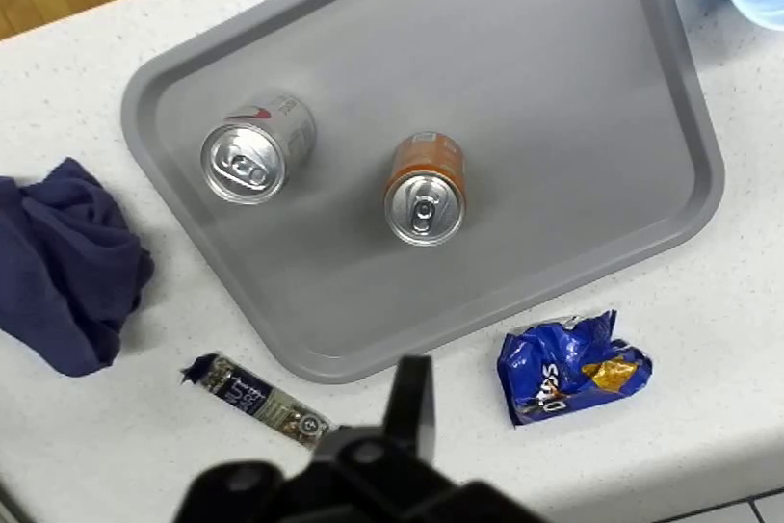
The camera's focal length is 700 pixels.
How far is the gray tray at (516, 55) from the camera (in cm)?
54.6
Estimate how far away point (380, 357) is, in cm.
63.2
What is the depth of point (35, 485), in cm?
69.2
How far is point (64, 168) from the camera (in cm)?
54.9
